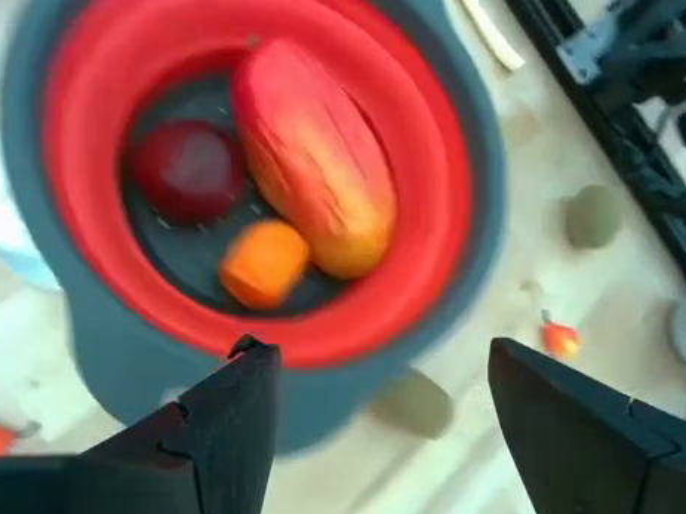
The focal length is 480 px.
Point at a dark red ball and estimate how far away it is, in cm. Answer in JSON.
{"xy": [185, 171], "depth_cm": 20.6}
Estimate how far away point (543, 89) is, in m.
0.569
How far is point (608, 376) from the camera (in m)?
0.524
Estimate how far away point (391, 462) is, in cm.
40.7
